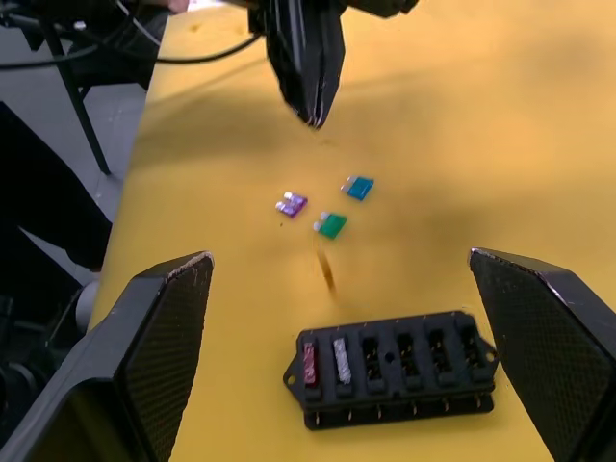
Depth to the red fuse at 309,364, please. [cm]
17.3 centimetres
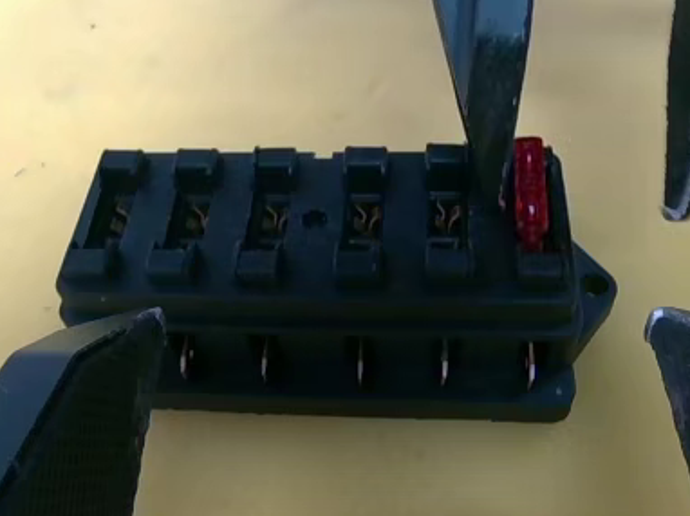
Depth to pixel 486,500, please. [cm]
12.2 centimetres
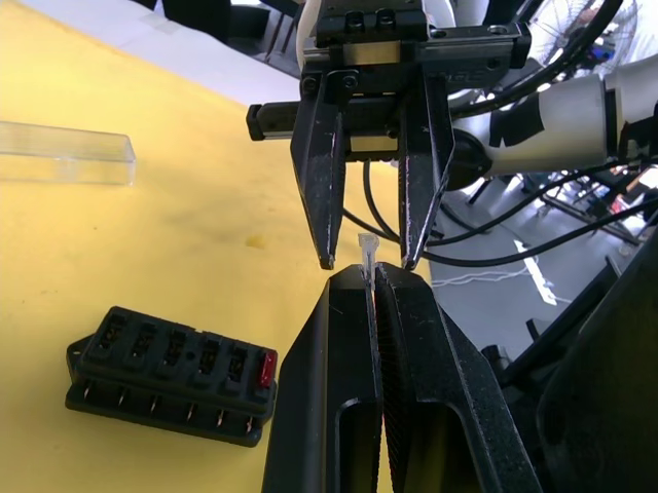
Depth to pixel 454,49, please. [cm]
14.4 centimetres
